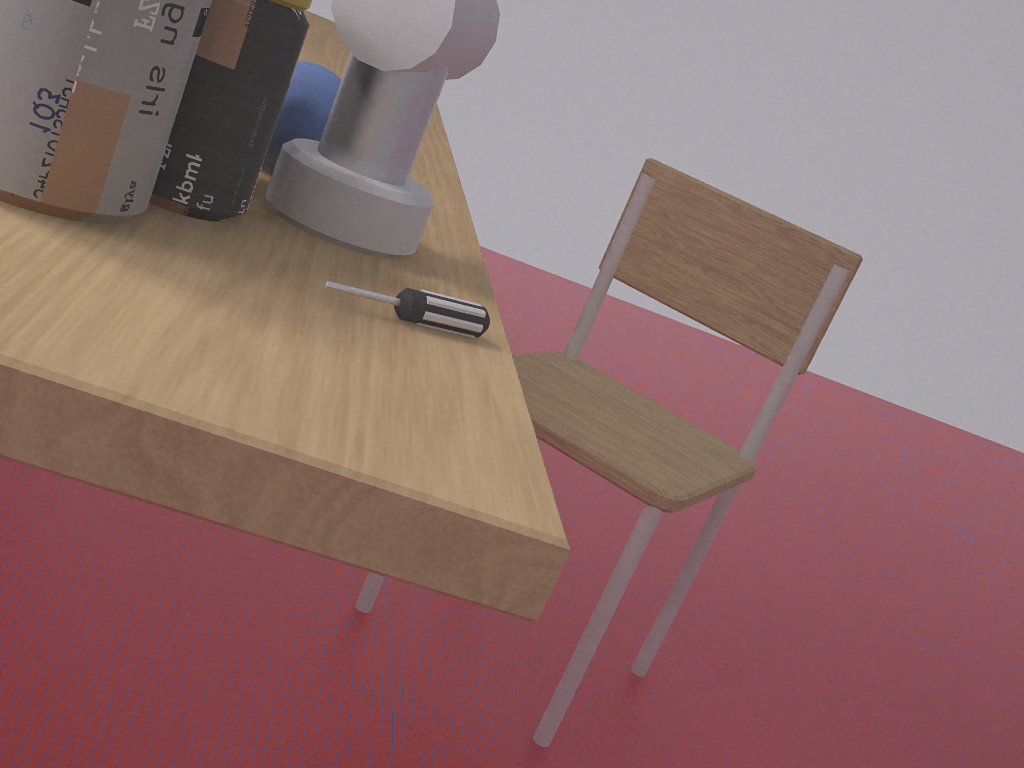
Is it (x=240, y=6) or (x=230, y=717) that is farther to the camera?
(x=230, y=717)

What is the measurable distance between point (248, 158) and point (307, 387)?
17.4cm

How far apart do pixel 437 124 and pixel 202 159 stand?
2.493 feet

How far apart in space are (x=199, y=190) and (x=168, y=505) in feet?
0.704

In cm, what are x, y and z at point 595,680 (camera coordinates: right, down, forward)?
(14.8, 52.4, 204.1)

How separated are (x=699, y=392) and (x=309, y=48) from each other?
3.058m

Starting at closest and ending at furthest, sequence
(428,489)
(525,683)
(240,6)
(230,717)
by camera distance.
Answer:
(428,489) < (240,6) < (230,717) < (525,683)

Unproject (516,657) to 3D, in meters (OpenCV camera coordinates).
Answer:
(0.008, 0.475, 2.006)

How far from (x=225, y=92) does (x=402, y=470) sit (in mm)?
226

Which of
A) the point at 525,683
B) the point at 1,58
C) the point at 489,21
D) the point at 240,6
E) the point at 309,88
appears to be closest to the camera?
the point at 1,58

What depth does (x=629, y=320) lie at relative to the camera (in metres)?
5.029

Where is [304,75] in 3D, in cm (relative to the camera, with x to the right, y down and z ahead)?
(-11.6, -17.3, 64.6)

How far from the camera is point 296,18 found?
1.641ft

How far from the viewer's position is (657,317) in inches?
210.35

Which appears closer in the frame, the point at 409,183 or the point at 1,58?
the point at 1,58

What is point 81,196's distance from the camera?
0.437 meters

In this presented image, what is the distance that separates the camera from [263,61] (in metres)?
0.495

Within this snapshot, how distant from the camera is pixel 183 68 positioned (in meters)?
0.450

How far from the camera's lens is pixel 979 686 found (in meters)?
2.729

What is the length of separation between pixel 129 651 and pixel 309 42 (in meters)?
0.868

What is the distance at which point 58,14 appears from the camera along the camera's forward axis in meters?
0.408

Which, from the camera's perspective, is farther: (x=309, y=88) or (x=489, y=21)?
(x=309, y=88)

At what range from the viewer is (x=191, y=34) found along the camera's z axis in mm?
444
